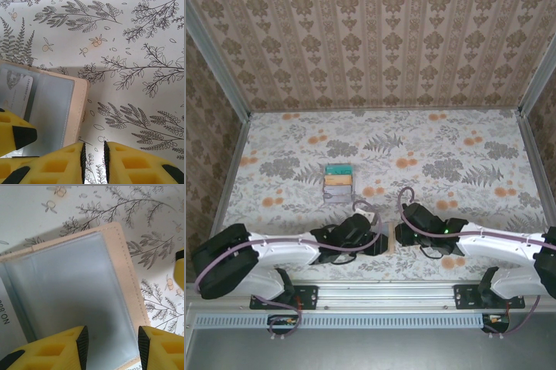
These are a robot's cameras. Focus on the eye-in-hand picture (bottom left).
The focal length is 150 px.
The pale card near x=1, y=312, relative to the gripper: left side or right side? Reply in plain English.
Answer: Left, I think.
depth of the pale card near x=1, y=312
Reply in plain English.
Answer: Somewhere near 84 mm.
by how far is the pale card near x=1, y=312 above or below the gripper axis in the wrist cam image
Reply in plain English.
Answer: I'd say 17 mm up.
